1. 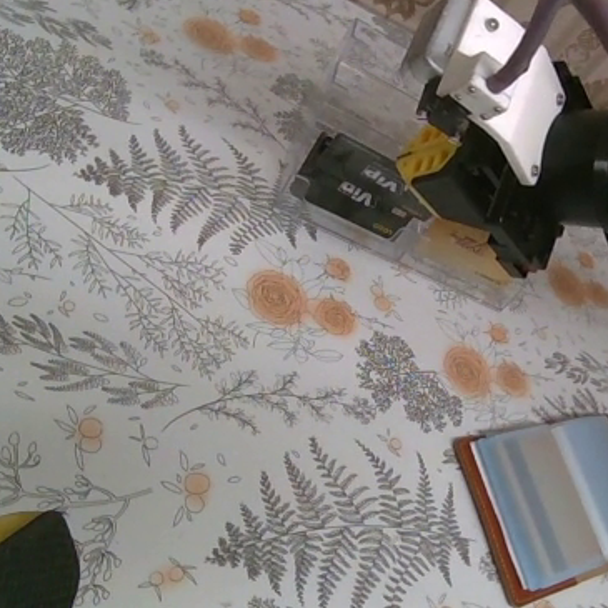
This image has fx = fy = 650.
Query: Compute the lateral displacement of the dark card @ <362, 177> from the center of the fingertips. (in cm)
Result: Left by 1.1 cm
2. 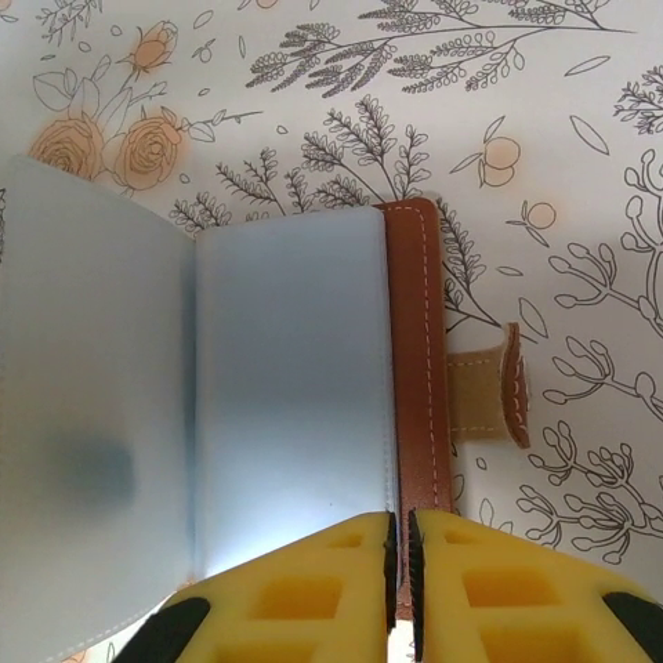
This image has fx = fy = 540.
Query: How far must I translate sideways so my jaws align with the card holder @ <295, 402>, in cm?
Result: Left by 2.6 cm
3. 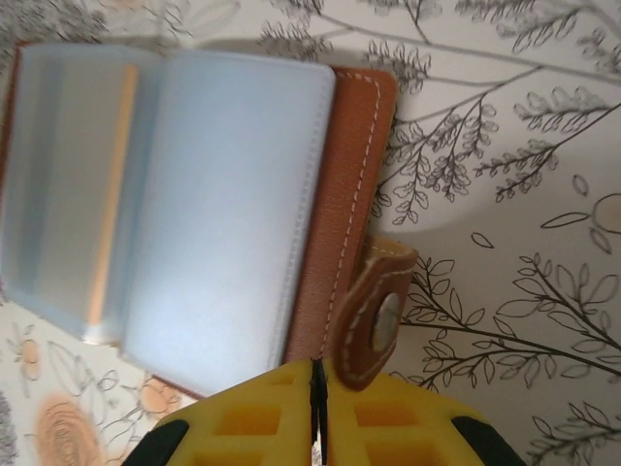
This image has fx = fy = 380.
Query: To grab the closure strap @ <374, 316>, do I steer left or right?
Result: Right
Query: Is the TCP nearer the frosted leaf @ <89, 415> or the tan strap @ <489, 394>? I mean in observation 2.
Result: The tan strap
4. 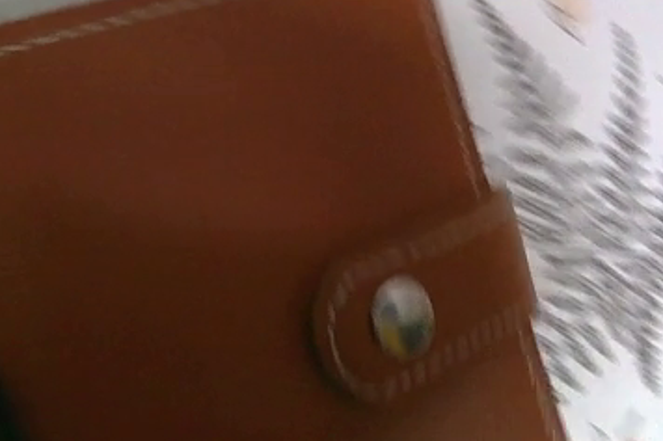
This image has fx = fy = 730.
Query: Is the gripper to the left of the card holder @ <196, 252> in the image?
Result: No
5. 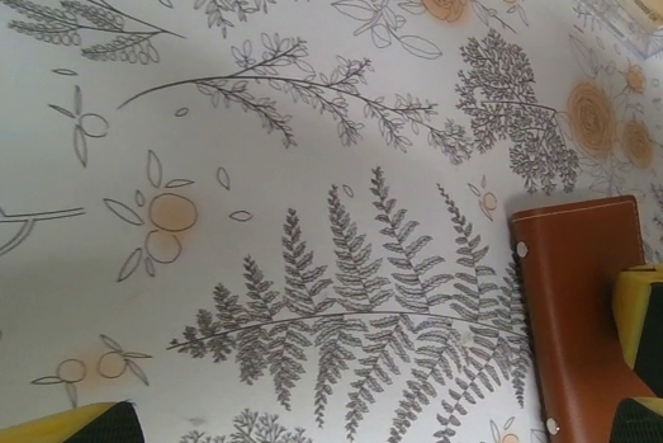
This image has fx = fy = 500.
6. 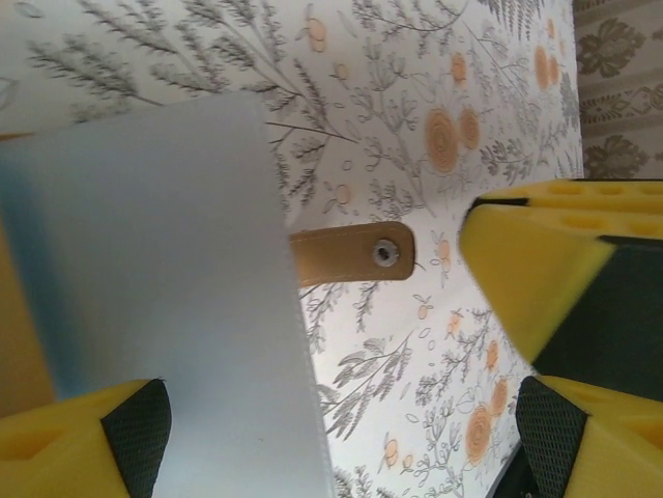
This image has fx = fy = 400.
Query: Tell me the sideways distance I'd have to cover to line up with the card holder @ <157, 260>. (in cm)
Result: Left by 4.7 cm
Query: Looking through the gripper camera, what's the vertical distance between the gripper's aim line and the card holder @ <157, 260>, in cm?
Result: Up by 2.5 cm
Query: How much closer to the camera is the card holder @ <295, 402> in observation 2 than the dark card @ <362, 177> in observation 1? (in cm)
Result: 31.4 cm
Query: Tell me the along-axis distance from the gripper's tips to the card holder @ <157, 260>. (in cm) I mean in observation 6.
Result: 2.1 cm
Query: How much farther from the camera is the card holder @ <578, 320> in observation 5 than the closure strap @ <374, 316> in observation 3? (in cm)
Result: 10.9 cm
